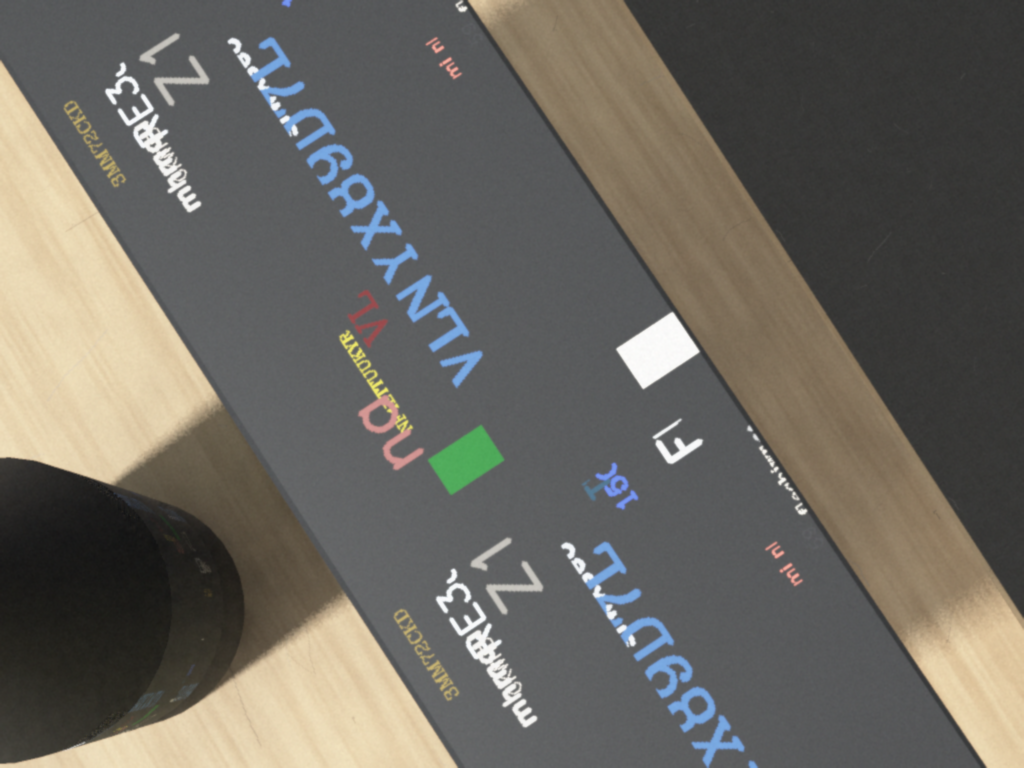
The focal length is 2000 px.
How far back from the lens is the point at (171, 533)?
A) 44.7 cm
B) 24.0 cm
A
Relative to the camera, is the point at (169, 496) nearer than the point at (125, 521)?
A) Yes
B) No
B
Is the point at (205, 586) nearer to the camera than the point at (786, 557), or the other way round?
A) the point at (205, 586)
B) the point at (786, 557)
B
Which is farther away in this picture, the point at (58, 554) or the point at (5, 85)?
A) the point at (58, 554)
B) the point at (5, 85)
B
